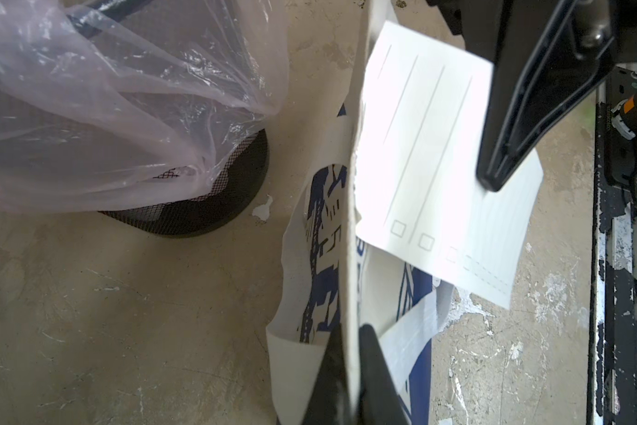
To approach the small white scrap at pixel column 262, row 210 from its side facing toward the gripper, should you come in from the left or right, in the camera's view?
right
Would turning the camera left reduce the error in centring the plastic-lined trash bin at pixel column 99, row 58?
yes
